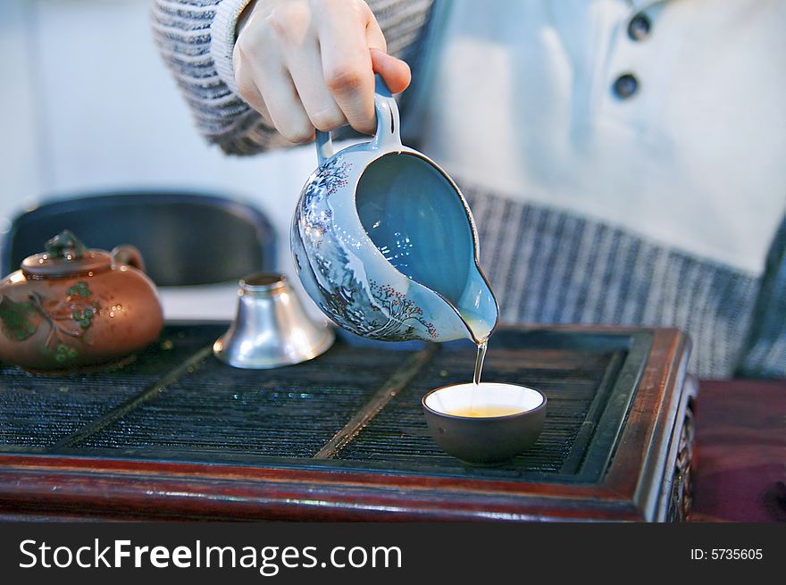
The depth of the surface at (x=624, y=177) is 39 inches.
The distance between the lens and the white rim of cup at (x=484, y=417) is 26 inches.
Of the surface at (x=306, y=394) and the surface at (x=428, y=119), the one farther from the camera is the surface at (x=428, y=119).
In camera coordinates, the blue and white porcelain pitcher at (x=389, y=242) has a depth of 29 inches.
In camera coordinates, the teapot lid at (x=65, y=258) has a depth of 33 inches.
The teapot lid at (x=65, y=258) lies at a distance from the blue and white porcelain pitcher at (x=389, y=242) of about 9 inches.
